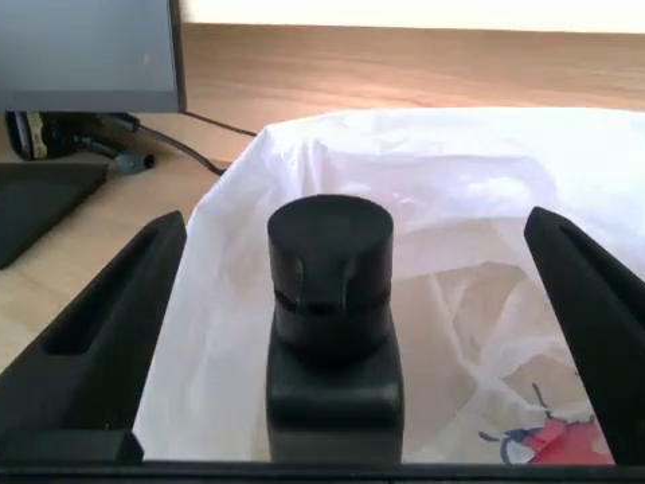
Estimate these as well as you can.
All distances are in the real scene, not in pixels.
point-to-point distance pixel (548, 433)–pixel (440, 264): 10.3 cm
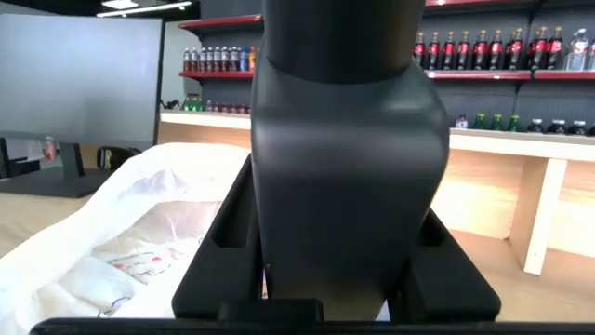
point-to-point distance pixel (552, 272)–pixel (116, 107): 85.0 cm
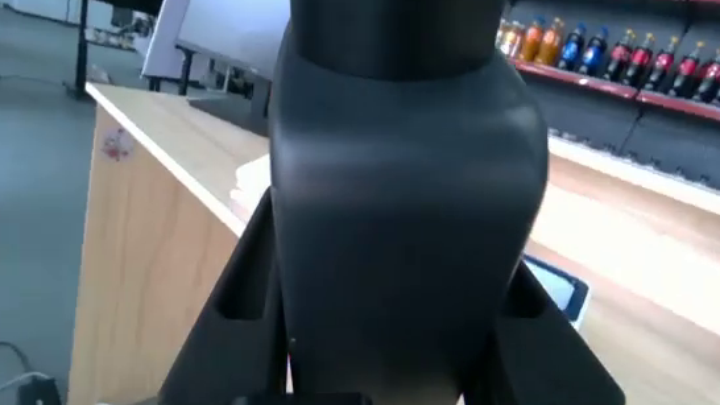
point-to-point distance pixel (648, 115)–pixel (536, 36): 64.0 cm
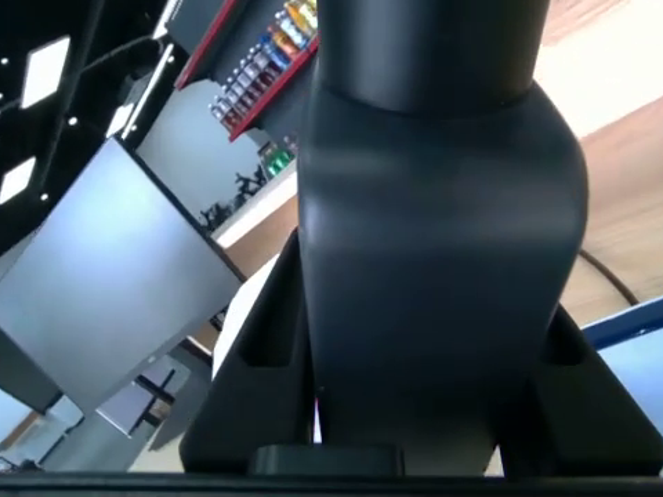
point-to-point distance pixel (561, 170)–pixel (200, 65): 249.3 cm
